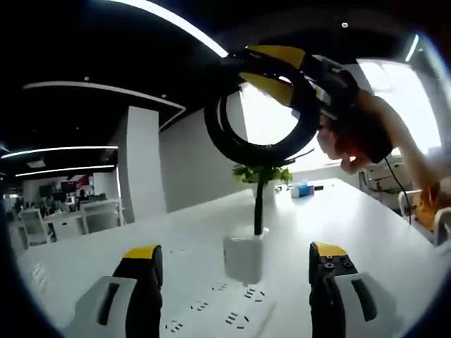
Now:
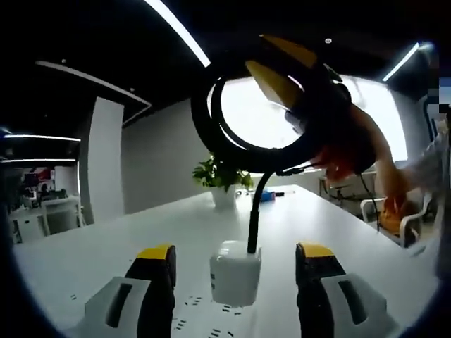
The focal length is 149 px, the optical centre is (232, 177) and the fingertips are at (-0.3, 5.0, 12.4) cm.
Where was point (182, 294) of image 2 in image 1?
[209, 280]
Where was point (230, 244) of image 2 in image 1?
[242, 228]
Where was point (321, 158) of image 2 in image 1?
[334, 148]
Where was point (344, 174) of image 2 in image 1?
[363, 163]
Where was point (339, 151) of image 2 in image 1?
[350, 140]
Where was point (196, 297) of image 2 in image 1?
[223, 283]
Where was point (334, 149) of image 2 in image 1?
[344, 138]
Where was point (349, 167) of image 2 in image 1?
[365, 156]
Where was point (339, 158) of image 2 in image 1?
[351, 147]
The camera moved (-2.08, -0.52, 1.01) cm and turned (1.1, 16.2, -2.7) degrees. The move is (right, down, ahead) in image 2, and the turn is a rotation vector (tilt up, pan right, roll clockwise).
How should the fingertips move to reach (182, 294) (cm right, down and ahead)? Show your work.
In image 1: (209, 280)
Lens distortion: too large to triangulate
Depth ≈ 16.7 cm
Right of the camera ≈ -7.7 cm
Down from the camera ≈ 18.0 cm
From the fingertips = (right, down, depth) - fingertips = (-7.7, 18.0, 16.7) - (-0.3, 5.0, 12.4) = (-7.4, 13.0, 4.3) cm
Between the fingers? no
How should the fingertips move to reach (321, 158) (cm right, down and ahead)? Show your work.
In image 1: (334, 148)
Lens distortion: too large to triangulate
Depth ≈ 14.4 cm
Right of the camera ≈ 9.9 cm
Down from the camera ≈ -2.2 cm
From the fingertips = (right, down, depth) - fingertips = (9.9, -2.2, 14.4) - (-0.3, 5.0, 12.4) = (10.2, -7.2, 2.0) cm
Between the fingers? no
